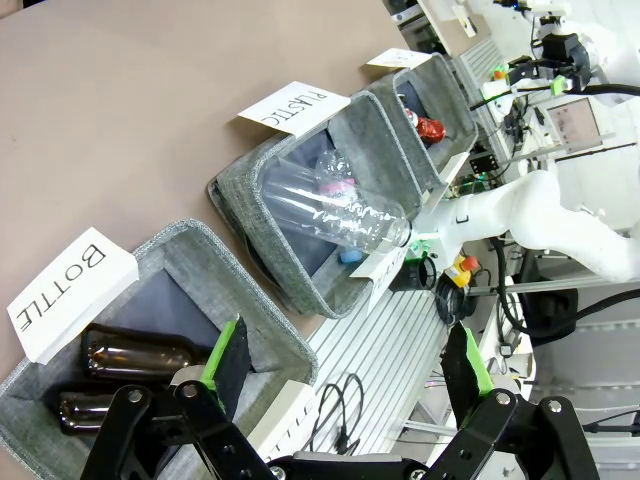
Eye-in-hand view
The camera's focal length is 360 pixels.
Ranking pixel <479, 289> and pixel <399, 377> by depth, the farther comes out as pixel <479, 289>.
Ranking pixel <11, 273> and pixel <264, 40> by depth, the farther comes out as pixel <264, 40>.
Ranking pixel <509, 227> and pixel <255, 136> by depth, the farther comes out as pixel <509, 227>.
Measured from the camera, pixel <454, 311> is 1041 millimetres away.
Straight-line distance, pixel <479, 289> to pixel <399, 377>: 450 millimetres.
